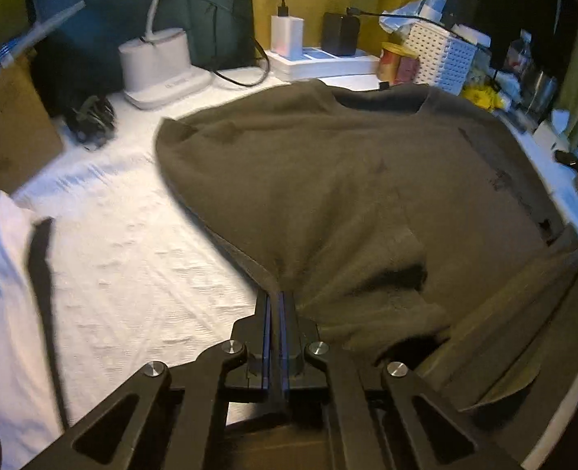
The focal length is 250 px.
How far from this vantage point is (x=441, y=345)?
0.108m

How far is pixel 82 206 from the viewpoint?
0.466 feet

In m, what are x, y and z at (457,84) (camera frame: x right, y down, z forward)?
(0.275, -0.237, 0.281)

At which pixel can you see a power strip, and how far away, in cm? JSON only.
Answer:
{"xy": [325, 64], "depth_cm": 26.9}

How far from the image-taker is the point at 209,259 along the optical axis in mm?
134

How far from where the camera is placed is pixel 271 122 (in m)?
0.199

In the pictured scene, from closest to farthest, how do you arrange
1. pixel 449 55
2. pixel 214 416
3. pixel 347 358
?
pixel 214 416, pixel 347 358, pixel 449 55

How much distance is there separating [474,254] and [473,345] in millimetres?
77

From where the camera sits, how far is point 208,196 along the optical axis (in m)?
0.147

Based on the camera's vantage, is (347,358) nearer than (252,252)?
Yes

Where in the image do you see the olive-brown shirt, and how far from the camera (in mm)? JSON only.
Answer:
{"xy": [338, 176], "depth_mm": 168}

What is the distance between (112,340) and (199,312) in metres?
0.054

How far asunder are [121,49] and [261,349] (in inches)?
12.74

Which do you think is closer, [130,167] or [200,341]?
[200,341]

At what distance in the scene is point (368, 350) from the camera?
0.106 meters

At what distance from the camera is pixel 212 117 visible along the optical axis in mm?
192

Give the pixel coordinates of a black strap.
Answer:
(42,274)

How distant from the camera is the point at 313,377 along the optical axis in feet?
0.215

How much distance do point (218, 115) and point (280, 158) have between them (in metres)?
0.075

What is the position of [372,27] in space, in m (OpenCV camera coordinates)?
(0.137, -0.322, 0.279)
